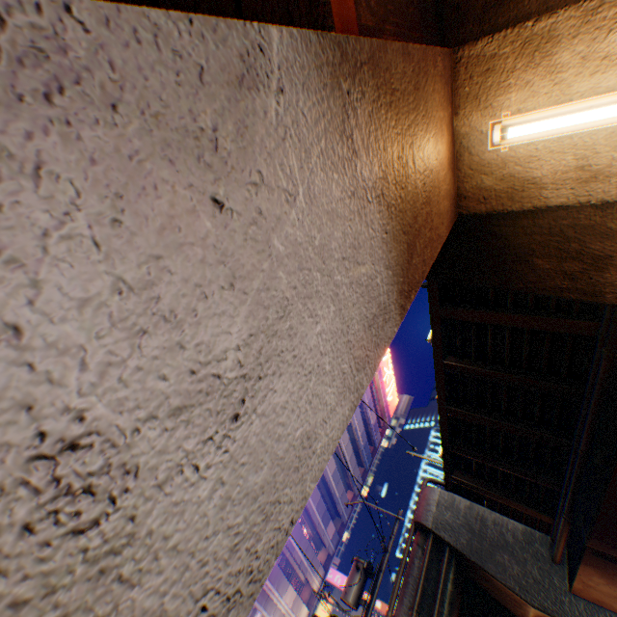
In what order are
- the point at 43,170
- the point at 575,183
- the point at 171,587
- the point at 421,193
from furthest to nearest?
1. the point at 575,183
2. the point at 421,193
3. the point at 171,587
4. the point at 43,170

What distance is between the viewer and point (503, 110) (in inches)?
109

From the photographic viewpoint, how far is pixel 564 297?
13.1 ft

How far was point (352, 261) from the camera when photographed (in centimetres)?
140

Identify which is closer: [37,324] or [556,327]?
[37,324]

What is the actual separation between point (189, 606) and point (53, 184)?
100cm

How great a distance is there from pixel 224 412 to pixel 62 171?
627mm

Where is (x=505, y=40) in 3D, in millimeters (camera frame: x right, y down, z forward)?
(1621, -2208, 2537)

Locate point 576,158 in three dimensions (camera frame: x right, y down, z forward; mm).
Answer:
(2348, -1315, 2707)

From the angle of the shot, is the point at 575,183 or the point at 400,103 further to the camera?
the point at 575,183

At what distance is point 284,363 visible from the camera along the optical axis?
3.41 ft

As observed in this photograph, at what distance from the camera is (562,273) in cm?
387

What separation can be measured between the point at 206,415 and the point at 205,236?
450mm

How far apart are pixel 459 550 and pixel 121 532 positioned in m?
12.7

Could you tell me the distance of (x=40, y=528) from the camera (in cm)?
52

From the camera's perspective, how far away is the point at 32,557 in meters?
0.51

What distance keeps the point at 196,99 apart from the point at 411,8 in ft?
10.6

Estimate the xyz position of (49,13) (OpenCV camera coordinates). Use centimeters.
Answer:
(-41, -46, 49)

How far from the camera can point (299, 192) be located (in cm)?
104

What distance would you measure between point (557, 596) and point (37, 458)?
13.1m

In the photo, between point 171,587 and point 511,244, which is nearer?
point 171,587

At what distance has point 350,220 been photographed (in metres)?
1.36

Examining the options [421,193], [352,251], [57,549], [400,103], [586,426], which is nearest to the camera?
[57,549]
